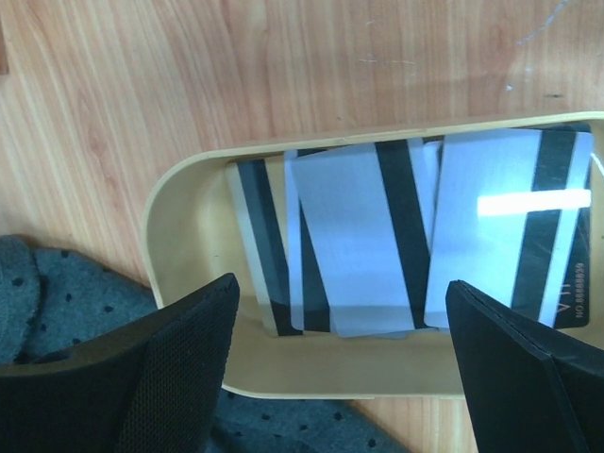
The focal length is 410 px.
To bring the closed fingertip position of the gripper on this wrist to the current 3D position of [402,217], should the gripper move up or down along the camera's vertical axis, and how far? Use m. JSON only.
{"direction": "up", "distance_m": 0.024}

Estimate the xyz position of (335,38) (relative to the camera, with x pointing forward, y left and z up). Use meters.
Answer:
(0.161, -0.014, 0.075)

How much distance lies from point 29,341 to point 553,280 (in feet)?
0.827

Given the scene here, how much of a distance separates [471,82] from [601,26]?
0.048 metres

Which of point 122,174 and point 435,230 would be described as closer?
point 435,230

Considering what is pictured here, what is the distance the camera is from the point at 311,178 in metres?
0.168

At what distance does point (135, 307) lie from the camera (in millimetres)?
210

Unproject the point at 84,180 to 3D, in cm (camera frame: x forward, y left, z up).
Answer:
(20.9, 10.5, 2.2)

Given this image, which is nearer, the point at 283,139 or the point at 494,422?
the point at 494,422

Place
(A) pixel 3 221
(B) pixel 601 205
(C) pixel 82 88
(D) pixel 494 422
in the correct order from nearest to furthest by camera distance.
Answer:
(D) pixel 494 422, (B) pixel 601 205, (C) pixel 82 88, (A) pixel 3 221

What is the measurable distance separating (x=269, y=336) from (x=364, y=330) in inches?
1.90

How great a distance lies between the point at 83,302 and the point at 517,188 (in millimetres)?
206

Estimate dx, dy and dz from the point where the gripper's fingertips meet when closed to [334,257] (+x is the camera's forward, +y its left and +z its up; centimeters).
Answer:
(2.9, 0.0, 0.7)

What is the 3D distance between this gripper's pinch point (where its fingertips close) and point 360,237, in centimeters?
3.0

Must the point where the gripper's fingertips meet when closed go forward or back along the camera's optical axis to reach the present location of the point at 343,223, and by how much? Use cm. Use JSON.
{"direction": "forward", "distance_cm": 2.3}

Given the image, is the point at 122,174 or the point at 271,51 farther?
the point at 122,174

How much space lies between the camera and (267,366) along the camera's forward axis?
184mm

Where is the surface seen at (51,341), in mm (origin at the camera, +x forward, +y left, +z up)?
(216, 125, -58)

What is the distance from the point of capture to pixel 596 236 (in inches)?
5.83

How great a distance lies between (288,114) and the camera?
0.575 feet

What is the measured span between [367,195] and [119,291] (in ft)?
0.435

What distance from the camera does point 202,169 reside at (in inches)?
6.60

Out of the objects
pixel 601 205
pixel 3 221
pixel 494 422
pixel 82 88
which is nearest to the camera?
pixel 494 422

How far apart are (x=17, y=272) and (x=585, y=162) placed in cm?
25.1

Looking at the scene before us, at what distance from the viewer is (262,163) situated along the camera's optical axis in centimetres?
17.5

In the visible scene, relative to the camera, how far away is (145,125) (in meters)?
0.193

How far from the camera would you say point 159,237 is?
0.165 m
